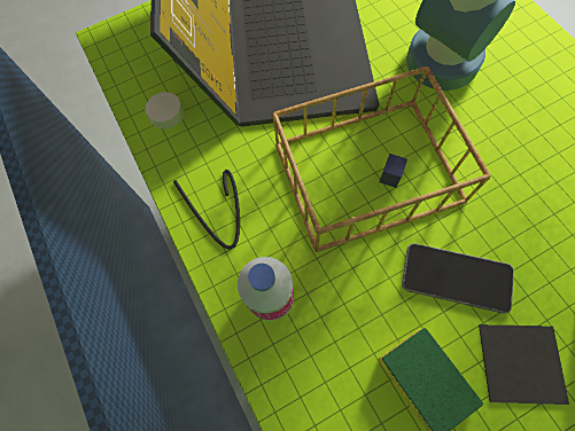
### Need depth of the cap near (164, 110) from the camera. Answer in cm. Leave out the unit.
68.1

### Need depth of the block near (393, 170) from the camera. Answer in cm. Leave out the unit.
60.6

### Need depth of the spot at (414, 349) from the camera. Answer in cm. Leave out the unit.
51.6

### Need depth of the laptop near (261, 33) from the camera. Answer in cm. Leave out the unit.
74.4

### Need depth of the spot at (46, 133) from the camera. Answer in cm. Leave out the unit.
74.6

### Need depth of the phone near (458, 277) from the camera. Answer in cm. Leave out the unit.
57.4

### How far is the spot at (253, 358) from me, looking through this camera in cm? Leave out the unit.
55.2

